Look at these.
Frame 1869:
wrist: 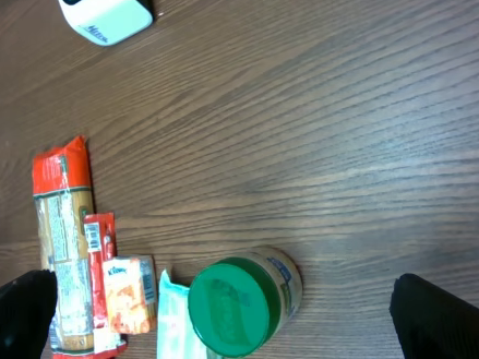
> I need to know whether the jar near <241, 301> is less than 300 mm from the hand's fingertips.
yes
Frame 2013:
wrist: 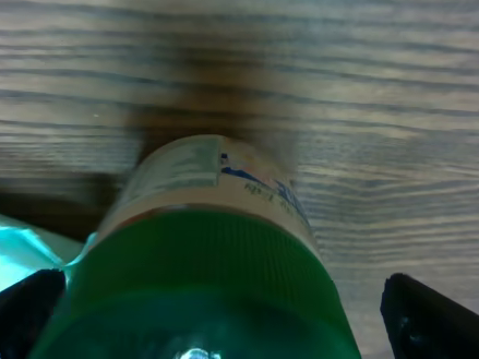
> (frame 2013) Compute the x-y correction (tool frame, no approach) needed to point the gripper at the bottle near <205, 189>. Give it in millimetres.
4 to the left, 31 up
